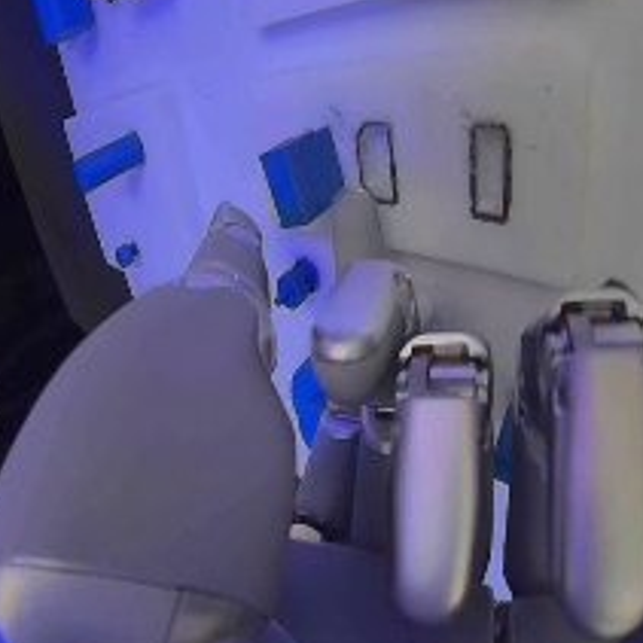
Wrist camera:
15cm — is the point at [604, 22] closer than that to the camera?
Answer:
yep
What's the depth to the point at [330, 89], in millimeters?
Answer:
131
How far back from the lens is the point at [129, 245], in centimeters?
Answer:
25.8
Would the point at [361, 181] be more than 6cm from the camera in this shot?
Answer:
yep
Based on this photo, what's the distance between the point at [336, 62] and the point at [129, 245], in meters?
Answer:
0.190
